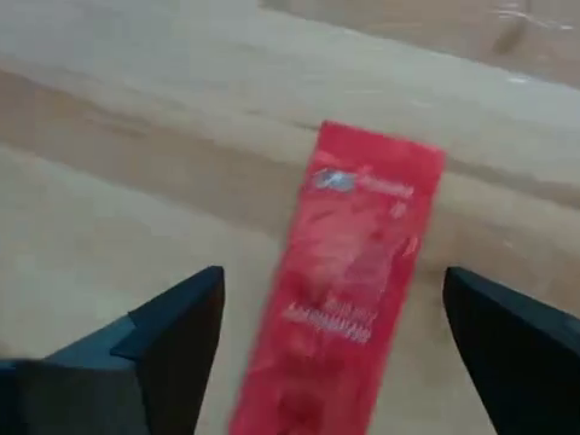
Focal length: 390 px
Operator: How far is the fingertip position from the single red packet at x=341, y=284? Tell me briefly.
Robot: My estimate: 3.3 cm.
